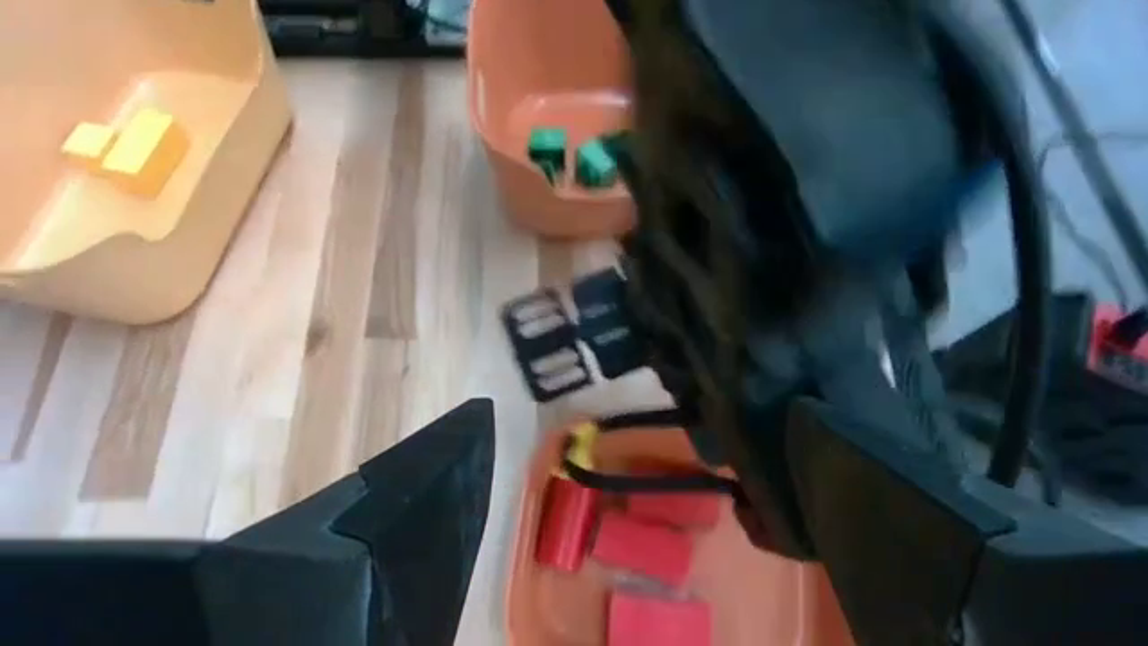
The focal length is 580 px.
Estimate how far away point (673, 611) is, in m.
0.346
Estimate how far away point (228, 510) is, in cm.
38.8
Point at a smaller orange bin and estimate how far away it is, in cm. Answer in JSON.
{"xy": [766, 593], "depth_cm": 37.6}
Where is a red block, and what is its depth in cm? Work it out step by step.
Location: (643, 548)
Endpoints: (598, 533), (689, 563)
Size in the image = sqrt((689 - 598)^2 + (563 - 533)^2) = 96 px
Actual size ≈ 5.8 cm
Depth = focal length * actual size / size in the image = 580 * 5.8 / 96 = 35.0 cm
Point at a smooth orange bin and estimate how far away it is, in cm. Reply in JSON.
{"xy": [146, 110], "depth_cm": 52.0}
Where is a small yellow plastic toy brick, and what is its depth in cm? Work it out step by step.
Location: (146, 155)
Endpoints: (122, 188), (171, 114)
Size in the image = sqrt((171 - 122)^2 + (188 - 114)^2) = 89 px
Actual size ≈ 7.3 cm
Depth = focal length * actual size / size in the image = 580 * 7.3 / 89 = 47.6 cm
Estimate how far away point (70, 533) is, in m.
0.377
